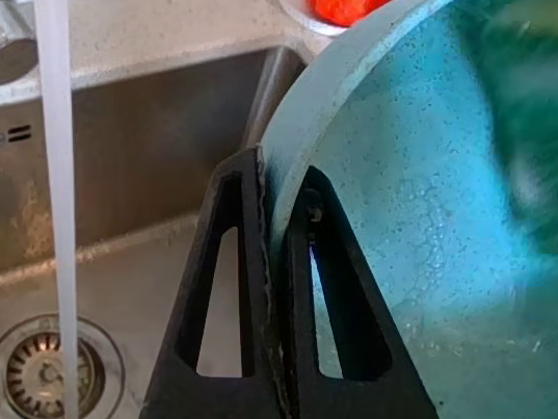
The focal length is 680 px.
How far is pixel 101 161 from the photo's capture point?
0.53 metres

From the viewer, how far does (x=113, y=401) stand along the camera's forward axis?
1.800 feet

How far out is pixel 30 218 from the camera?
0.53 m

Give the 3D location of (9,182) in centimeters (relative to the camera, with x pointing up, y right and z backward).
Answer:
(2.0, -20.2, -49.2)

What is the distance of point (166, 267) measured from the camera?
63.1 cm

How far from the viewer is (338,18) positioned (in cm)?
58.7

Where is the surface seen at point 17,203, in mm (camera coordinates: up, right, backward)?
(4, -203, -511)

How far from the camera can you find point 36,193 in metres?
0.52

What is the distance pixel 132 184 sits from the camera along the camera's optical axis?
565mm

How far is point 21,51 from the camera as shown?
1.309 ft

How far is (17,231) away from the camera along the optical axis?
0.53 metres

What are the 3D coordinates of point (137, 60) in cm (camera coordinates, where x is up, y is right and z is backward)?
(11.0, -10.5, -49.8)
